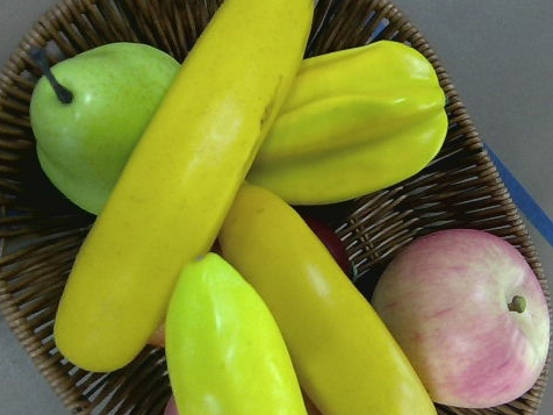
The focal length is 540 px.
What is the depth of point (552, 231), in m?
0.322
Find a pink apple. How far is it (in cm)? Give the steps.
Pixel: (462, 320)
Endpoints: (421, 238), (521, 395)
Size in the image = √((521 - 421)² + (395 - 238)²) = 186 px
Real size ≈ 8.0 cm
Distance from the camera = focal length · real size / size in the image = 540 · 8.0 / 186 = 23.2 cm
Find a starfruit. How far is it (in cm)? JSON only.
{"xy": [358, 122], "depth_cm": 21.6}
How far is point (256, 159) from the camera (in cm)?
22.4
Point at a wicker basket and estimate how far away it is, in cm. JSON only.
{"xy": [9, 238], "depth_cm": 23.5}
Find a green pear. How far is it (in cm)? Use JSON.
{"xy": [91, 111], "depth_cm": 18.1}
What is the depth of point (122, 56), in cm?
20.0
